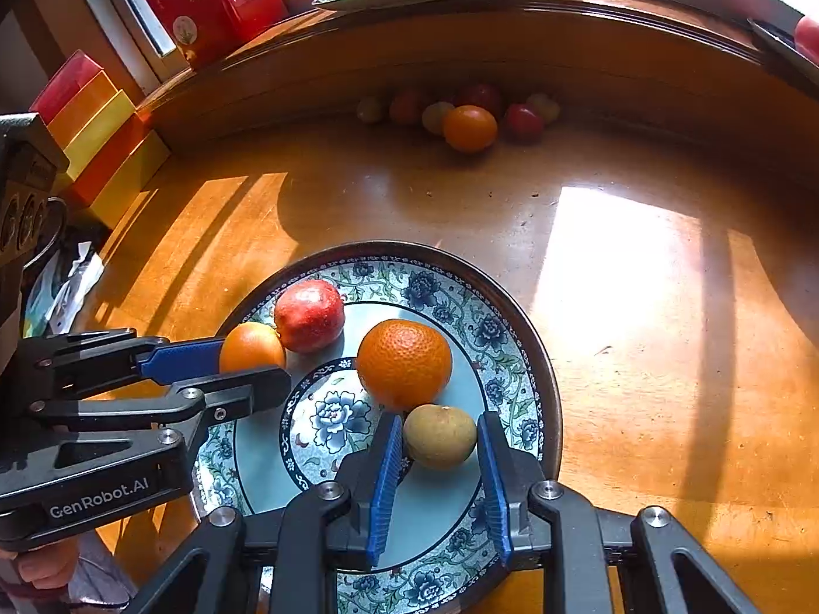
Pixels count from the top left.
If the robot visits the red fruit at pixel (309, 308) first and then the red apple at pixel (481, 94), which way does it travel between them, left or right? right
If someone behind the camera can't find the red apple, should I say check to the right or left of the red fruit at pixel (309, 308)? right
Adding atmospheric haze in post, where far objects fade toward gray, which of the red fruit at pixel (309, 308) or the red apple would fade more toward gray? the red apple
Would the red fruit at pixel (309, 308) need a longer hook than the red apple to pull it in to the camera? no
